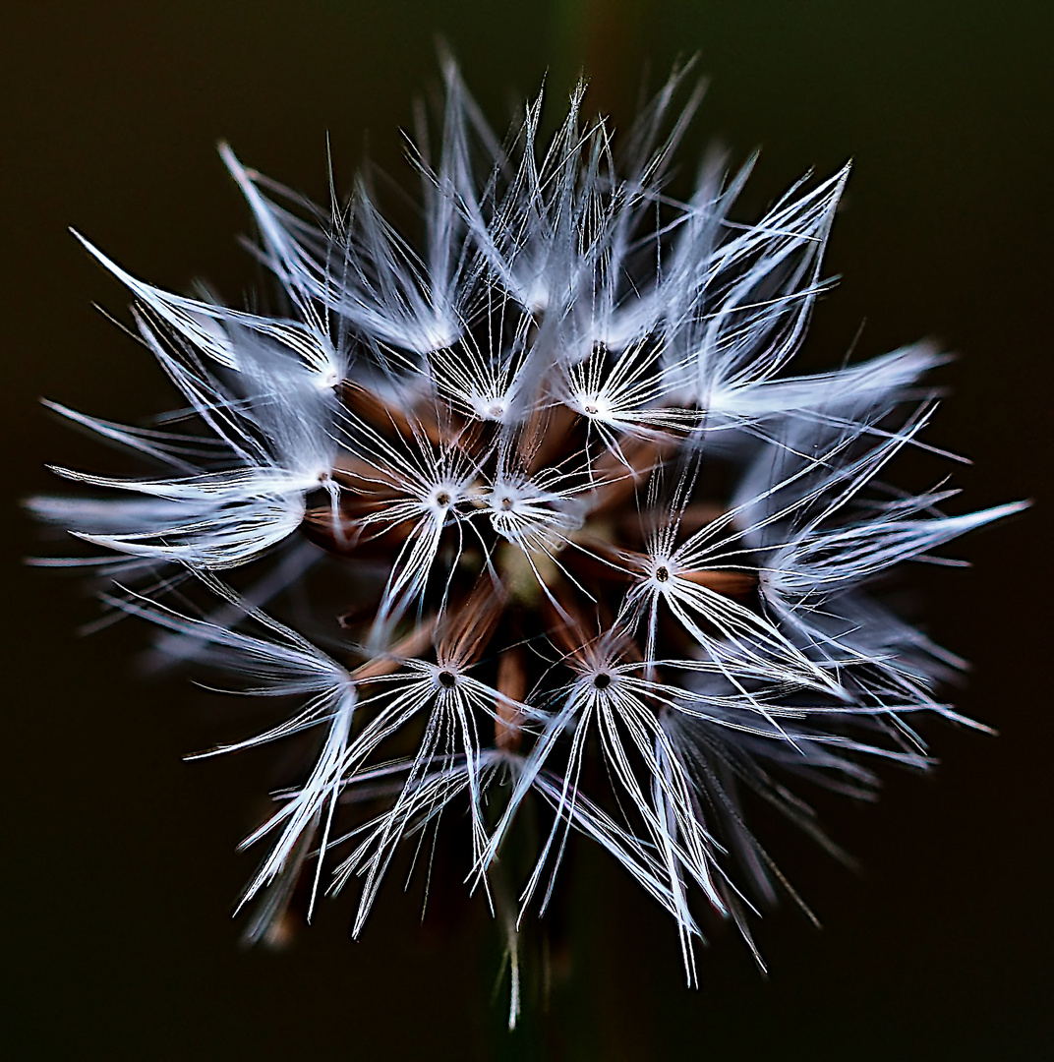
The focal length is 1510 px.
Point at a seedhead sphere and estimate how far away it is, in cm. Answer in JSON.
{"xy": [537, 518], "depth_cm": 3.6}
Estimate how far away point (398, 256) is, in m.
0.041
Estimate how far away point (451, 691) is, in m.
0.037
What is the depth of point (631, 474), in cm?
3.7
